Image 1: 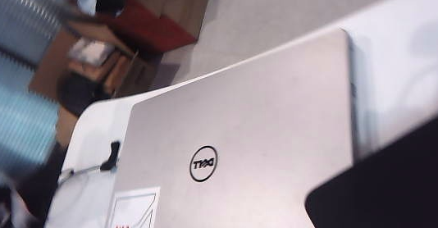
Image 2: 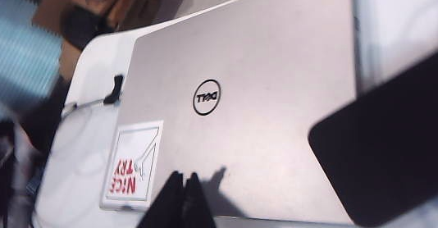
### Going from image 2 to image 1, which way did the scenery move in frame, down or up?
down

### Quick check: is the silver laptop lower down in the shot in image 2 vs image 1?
no

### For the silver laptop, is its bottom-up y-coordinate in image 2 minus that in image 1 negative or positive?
positive

